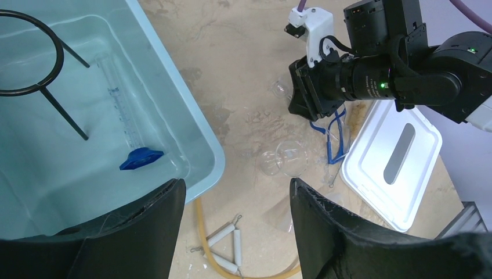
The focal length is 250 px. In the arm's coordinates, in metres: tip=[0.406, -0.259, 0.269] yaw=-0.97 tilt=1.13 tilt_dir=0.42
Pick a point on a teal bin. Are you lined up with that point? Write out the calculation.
Teal bin: at (194, 113)
Spot straight below the gripper: (200, 193)
Offset right in the image ≈ -0.012 m
Offset up in the image ≈ 0.080 m
Image right, in the arm's axes = (cos(yaw), sin(yaw)) = (cos(-0.97), sin(-0.97)) = (0.565, -0.825)
Image up, in the arm's axes = (-sin(yaw), cos(yaw)) = (0.825, 0.565)
Move = offset right * image right + offset up * image up = -0.012 * (0.565, -0.825) + 0.080 * (0.825, 0.565) = (0.059, 0.055) m
Target = tip + move = (0.406, -0.259) + (0.059, 0.055) = (0.465, -0.204) m
Length of the move = sqrt(0.059^2 + 0.055^2) = 0.081 m
Lined up (within 0.02 m)? 0.081 >= 0.02, so no
